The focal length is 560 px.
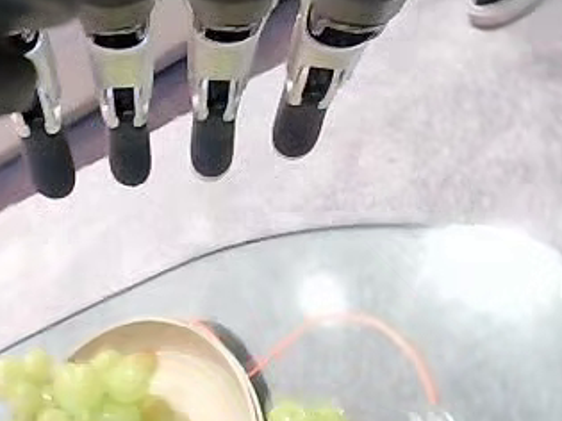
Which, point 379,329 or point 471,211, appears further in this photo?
point 471,211

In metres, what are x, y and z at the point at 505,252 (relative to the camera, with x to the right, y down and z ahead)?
(0.118, 0.025, 0.341)

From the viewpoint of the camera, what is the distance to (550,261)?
0.329 meters

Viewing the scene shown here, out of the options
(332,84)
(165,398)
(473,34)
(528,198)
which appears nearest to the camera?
(332,84)

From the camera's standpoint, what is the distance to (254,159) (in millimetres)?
1149

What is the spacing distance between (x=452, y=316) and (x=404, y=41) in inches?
36.25

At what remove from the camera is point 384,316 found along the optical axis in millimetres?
342

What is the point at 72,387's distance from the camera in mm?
366

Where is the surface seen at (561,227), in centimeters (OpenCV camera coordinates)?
(35.0, 2.9, 83.0)

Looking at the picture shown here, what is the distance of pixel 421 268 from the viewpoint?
0.352m

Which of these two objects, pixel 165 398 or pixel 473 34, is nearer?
pixel 165 398

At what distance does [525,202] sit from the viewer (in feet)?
2.846

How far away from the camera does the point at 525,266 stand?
0.332 m

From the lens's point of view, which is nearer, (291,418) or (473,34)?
(291,418)

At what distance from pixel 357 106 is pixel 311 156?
0.121m

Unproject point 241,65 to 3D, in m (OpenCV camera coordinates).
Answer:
(-0.011, -0.036, 0.150)

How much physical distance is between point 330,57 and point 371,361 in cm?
22.8

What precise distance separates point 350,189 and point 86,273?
57.5cm

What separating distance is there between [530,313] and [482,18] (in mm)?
879

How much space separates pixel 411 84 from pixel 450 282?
79.7 centimetres

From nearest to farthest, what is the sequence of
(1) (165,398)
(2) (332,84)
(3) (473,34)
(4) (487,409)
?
1. (2) (332,84)
2. (4) (487,409)
3. (1) (165,398)
4. (3) (473,34)

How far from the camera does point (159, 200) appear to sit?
3.975ft

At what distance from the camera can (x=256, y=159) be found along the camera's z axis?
1146mm
